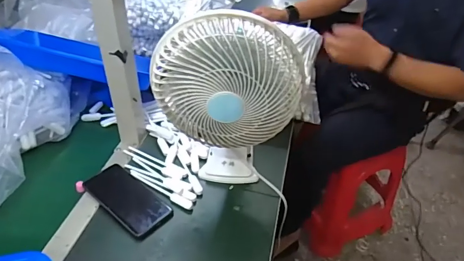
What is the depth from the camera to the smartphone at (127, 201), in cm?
62.9
